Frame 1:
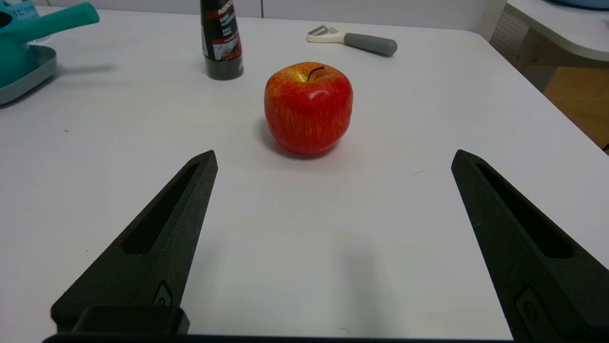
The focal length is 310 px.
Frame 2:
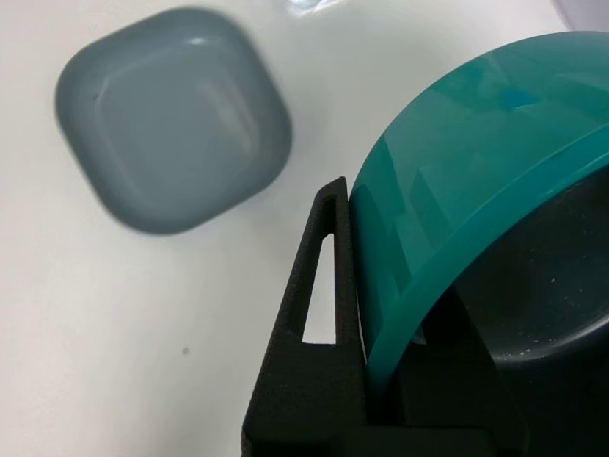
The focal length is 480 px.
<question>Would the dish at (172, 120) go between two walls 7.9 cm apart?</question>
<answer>no</answer>
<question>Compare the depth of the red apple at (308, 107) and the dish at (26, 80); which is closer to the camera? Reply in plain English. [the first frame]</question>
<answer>Comparing the red apple at (308, 107) and the dish at (26, 80), the smaller distance from the camera belongs to the red apple.</answer>
